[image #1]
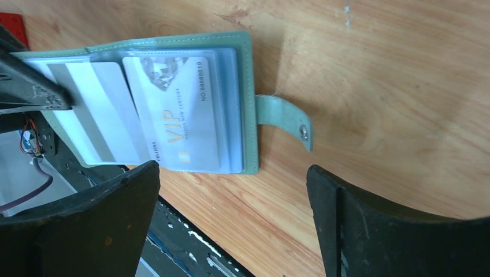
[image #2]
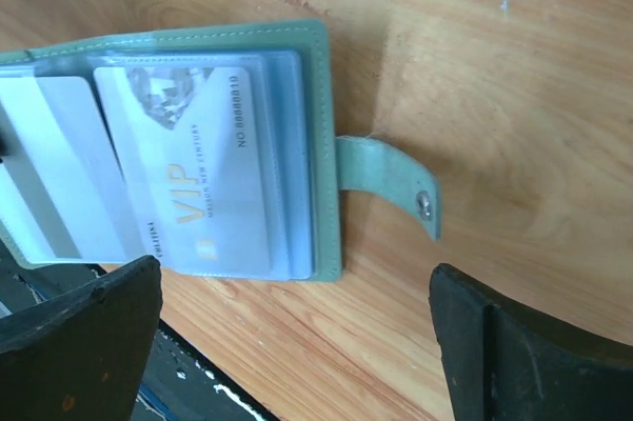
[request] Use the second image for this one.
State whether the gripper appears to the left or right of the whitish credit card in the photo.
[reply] right
